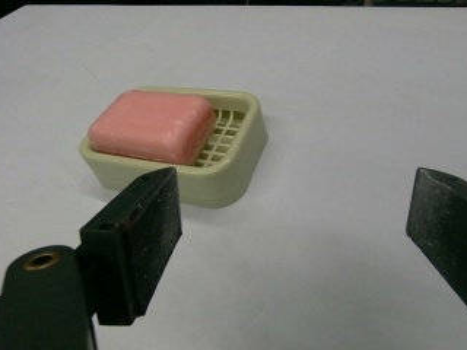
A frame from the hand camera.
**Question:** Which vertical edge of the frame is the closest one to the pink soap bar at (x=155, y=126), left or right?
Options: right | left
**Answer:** left

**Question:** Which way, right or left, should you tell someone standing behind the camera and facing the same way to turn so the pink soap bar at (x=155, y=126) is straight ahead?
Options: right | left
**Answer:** left

